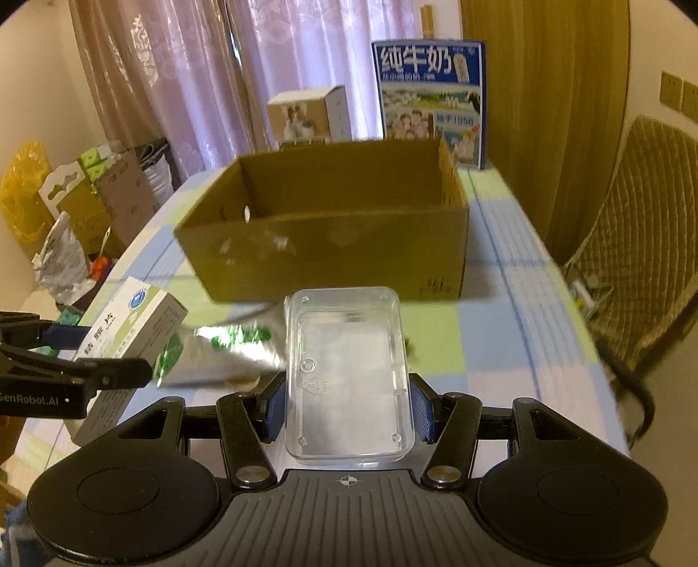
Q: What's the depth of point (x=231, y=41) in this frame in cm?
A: Close to 108.7 centimetres.
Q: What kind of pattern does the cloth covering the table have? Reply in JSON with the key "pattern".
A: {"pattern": "checked"}
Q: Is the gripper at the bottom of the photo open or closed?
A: Closed on an object
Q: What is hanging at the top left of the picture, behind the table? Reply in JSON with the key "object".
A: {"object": "curtains"}
